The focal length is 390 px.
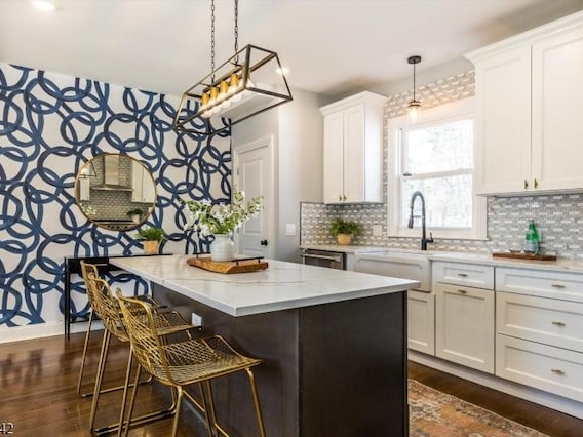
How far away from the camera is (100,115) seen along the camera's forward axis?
4363 millimetres

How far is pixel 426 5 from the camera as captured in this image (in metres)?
2.79

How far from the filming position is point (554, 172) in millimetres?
2704

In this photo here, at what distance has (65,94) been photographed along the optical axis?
4.16 m

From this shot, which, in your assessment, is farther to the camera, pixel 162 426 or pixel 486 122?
pixel 486 122

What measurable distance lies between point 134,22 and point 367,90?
8.37 feet

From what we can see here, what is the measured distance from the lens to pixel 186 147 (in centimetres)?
493

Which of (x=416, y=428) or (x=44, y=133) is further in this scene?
(x=44, y=133)

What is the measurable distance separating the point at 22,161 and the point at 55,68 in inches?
39.5

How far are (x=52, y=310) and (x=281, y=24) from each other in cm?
360

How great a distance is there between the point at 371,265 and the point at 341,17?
2.11m

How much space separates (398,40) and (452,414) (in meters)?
2.83

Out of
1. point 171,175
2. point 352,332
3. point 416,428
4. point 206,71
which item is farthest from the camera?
point 171,175

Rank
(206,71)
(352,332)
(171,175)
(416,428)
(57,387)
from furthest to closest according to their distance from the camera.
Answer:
1. (171,175)
2. (206,71)
3. (57,387)
4. (416,428)
5. (352,332)

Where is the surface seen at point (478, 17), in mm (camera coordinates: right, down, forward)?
(1385, -1484, 2935)

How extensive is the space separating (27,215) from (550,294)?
4561 millimetres

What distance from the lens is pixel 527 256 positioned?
287 centimetres

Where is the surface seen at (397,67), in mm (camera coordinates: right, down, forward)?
(1039, -1482, 3873)

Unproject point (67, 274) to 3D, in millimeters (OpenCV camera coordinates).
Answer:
(-2274, 567, 3966)

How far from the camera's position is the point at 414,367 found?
325 centimetres

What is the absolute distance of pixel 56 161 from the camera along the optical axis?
13.5 ft

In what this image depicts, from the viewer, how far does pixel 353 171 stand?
426 centimetres

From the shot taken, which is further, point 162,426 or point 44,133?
point 44,133
